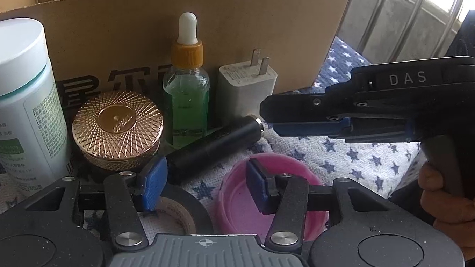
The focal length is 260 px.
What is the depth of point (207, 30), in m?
0.168
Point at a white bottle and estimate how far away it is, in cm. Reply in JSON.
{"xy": [10, 95], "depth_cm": 8.8}
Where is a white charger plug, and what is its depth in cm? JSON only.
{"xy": [246, 89], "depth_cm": 18.4}
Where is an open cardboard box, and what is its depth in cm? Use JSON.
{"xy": [171, 28], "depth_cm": 15.6}
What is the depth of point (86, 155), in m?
0.131
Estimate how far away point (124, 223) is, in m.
0.068
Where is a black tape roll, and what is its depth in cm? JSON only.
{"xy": [185, 212], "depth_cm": 14.0}
